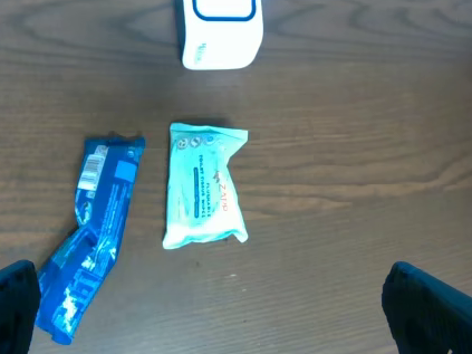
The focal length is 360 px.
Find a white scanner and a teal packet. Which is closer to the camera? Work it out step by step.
White scanner: pixel (222, 31), depth ≈ 38.6 cm
Teal packet: pixel (204, 219), depth ≈ 34.2 cm
Compare the depths: 34.2 < 38.6
Closer: teal packet
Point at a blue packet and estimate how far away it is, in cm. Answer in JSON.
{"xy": [74, 274], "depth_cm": 30.5}
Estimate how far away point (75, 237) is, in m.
0.316
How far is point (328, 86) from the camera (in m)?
0.475
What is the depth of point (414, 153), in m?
0.473
